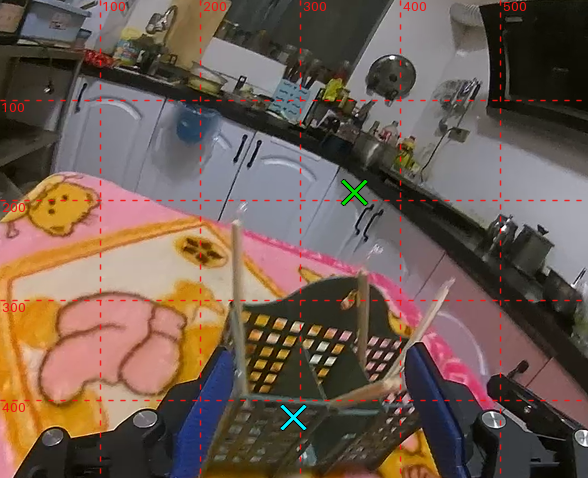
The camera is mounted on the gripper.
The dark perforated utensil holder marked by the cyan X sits 191 millimetres from the camera.
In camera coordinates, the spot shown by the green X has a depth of 1306 millimetres.
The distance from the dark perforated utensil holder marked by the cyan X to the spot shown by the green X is 1178 millimetres.
